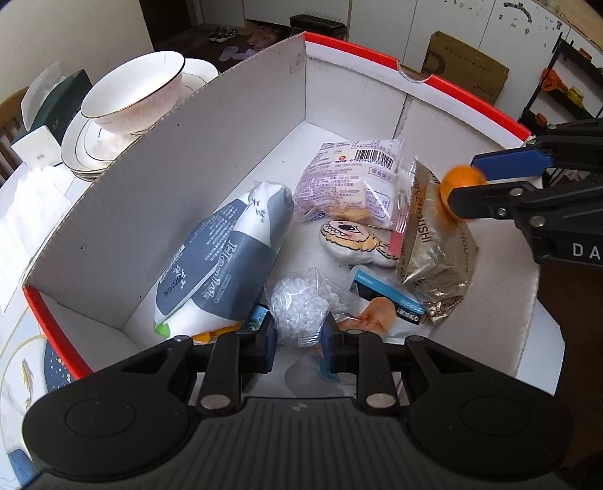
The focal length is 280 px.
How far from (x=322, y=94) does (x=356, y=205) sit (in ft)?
0.458

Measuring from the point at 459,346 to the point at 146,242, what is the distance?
0.697 feet

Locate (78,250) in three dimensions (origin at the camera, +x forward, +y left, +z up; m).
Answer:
(0.127, 0.126, 0.000)

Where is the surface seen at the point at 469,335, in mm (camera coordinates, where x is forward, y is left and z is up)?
(133, -96, -48)

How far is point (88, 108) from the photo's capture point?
0.196m

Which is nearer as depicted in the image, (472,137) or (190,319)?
(190,319)

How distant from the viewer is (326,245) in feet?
0.614

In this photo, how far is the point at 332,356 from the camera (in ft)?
0.335

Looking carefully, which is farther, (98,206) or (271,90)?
(271,90)

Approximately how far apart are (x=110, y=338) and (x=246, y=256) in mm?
112

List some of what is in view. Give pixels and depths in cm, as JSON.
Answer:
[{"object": "foil bag", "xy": [433, 245], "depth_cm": 15.9}, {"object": "tissue pack", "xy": [222, 264], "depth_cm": 14.4}, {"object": "snack bag", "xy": [351, 181], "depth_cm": 18.0}, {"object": "box", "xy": [211, 151], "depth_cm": 19.4}]

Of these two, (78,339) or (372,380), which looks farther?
(78,339)

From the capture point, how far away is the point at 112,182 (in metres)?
0.131

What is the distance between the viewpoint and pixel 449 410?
2.02 inches

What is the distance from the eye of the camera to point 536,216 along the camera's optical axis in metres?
0.085

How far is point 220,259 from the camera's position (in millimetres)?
146

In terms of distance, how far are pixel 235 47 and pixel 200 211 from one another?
89.76 inches

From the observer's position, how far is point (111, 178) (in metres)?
0.128
